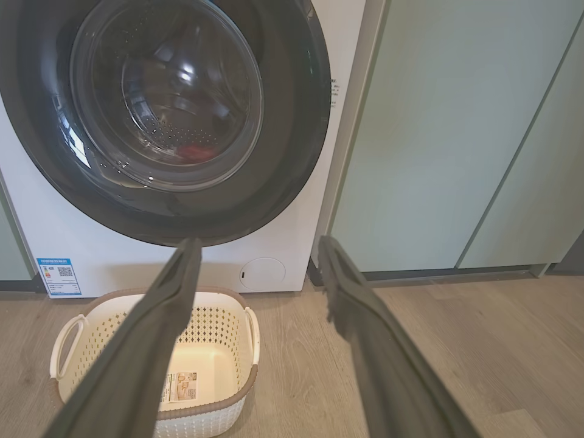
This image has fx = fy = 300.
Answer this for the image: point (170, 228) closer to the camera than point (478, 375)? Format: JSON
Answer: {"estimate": true}
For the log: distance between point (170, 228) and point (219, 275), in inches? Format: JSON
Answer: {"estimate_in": 8.1}
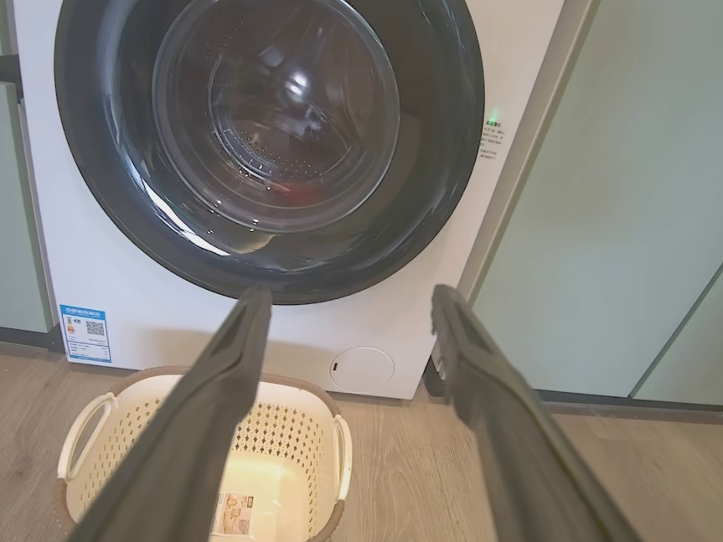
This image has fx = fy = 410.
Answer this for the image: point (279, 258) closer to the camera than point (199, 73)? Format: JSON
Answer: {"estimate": false}
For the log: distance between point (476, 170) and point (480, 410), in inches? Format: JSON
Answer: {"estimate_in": 20.4}
